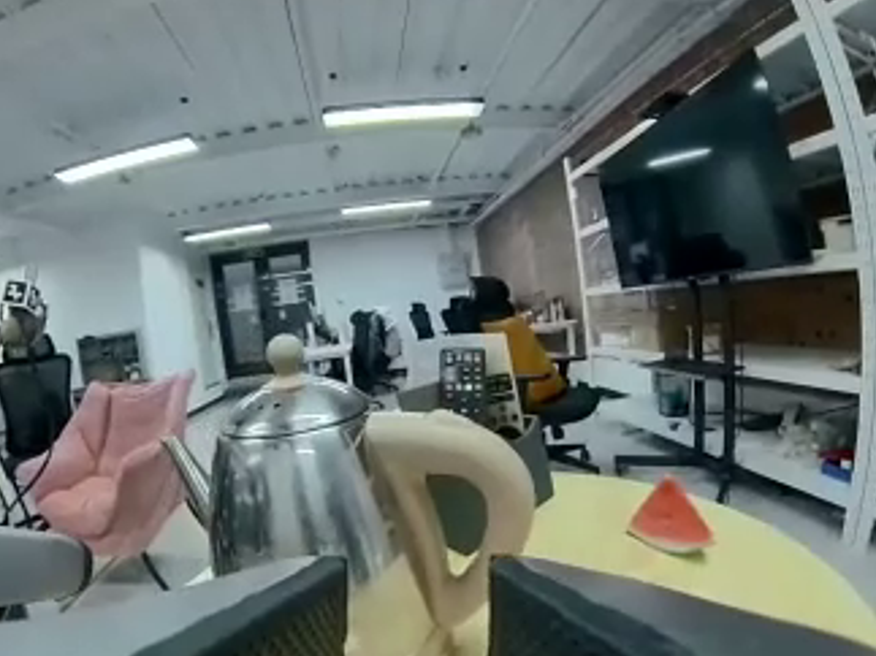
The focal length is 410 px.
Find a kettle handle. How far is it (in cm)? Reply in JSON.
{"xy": [410, 448], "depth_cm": 23.1}
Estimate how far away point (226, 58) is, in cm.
229.3
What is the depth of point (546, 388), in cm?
209.1
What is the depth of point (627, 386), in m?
3.332
